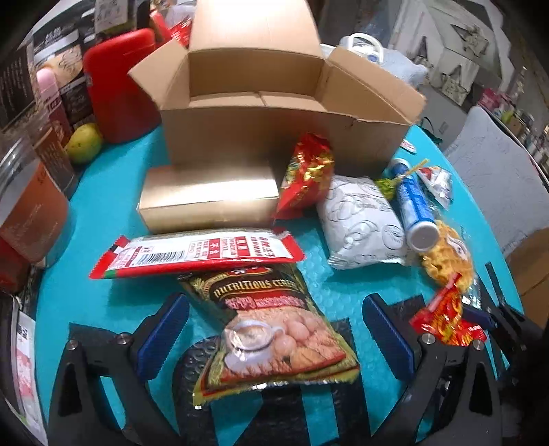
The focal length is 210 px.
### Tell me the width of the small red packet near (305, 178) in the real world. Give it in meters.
Approximately 0.03 m.

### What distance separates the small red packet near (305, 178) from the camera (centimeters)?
I'd say 13 cm.

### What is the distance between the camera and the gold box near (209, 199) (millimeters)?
About 134 mm from the camera.

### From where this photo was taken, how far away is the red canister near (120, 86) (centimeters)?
Around 15 cm.

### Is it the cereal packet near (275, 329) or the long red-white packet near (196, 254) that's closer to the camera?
The cereal packet is closer.

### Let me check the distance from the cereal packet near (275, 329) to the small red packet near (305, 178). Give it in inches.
approx 4 in

